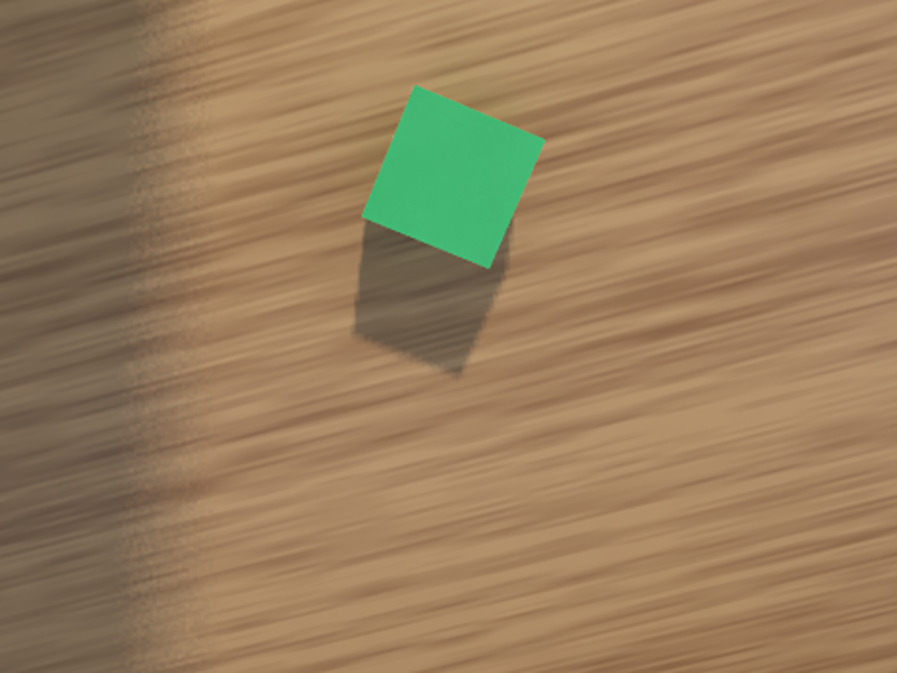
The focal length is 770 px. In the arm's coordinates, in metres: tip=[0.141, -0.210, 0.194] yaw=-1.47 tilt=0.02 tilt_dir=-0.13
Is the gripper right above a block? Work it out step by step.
Block: pixel (453, 176)
Going straight down, the gripper lands at: (403, 321)
Error right in the image ≈ 0.010 m
Error up in the image ≈ 0.040 m
Image right, in the arm's axes = (cos(yaw), sin(yaw)) = (cos(-1.47), sin(-1.47)) = (0.101, -0.995)
Image up, in the arm's axes = (-sin(yaw), cos(yaw)) = (0.995, 0.101)
Move = error right × image right + error up × image up = 0.010 × (0.101, -0.995) + 0.040 × (0.995, 0.101) = (0.041, -0.006) m
Target = tip + move = (0.141, -0.210) + (0.041, -0.006) = (0.182, -0.216) m
Length of the move = √(0.041² + (-0.006)²) = 0.041 m
Lined up (within 0.02 m)? 0.041 ≥ 0.02, so no
